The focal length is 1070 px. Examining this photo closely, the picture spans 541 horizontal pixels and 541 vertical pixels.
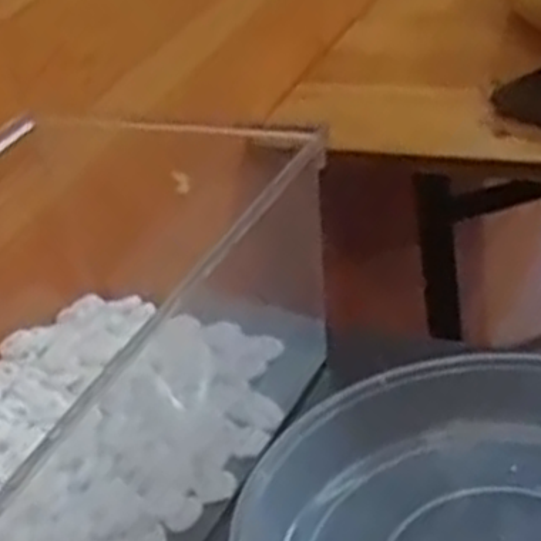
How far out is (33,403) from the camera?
0.607 metres

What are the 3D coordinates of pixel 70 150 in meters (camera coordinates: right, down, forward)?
(-0.133, -0.079, 0.721)

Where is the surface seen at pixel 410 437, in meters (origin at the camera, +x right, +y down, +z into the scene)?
(0.075, 0.089, 0.565)

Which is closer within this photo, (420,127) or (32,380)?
(32,380)

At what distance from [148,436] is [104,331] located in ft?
0.377

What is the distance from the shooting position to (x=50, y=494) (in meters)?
0.555

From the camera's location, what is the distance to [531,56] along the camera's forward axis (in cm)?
107.4

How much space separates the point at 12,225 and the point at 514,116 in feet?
1.515

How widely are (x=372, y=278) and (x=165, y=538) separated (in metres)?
0.822

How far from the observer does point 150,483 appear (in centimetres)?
56.0

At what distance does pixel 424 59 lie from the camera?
3.658 feet

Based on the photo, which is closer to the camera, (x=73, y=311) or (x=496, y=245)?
(x=73, y=311)

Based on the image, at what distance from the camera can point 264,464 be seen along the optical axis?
51.6 centimetres

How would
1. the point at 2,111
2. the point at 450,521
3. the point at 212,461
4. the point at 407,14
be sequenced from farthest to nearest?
the point at 407,14, the point at 2,111, the point at 212,461, the point at 450,521

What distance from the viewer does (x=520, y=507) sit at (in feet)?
1.709

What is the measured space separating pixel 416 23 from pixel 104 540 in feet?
2.470

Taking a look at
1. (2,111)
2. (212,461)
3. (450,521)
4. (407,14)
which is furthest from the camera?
(407,14)

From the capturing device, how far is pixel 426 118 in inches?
36.82

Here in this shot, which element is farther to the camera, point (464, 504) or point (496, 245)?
point (496, 245)

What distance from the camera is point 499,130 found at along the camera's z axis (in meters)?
0.911

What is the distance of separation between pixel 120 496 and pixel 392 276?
810 mm

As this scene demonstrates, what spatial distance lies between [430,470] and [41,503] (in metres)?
0.203

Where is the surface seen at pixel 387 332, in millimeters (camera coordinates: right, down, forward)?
(151, 80, 1375)
